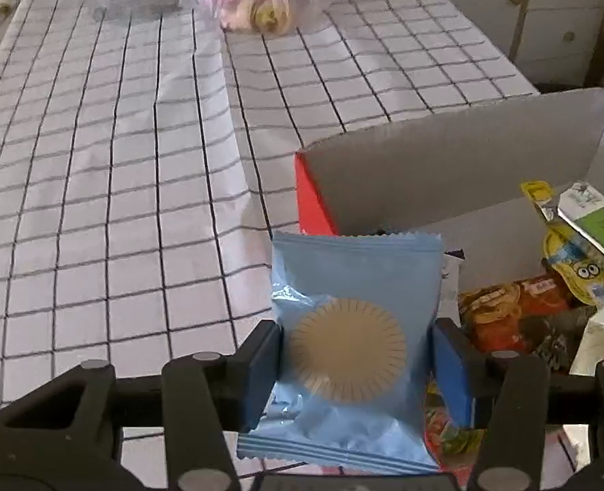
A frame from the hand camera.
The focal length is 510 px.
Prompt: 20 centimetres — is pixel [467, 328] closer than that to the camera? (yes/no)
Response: no

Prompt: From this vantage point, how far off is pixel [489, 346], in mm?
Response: 301 millimetres or so.

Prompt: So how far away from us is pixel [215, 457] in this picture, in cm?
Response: The camera is 6.8 centimetres from pixel [215, 457].

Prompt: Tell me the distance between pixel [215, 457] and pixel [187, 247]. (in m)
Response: 0.342 metres or so.

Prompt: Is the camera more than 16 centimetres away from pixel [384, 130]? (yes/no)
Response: yes

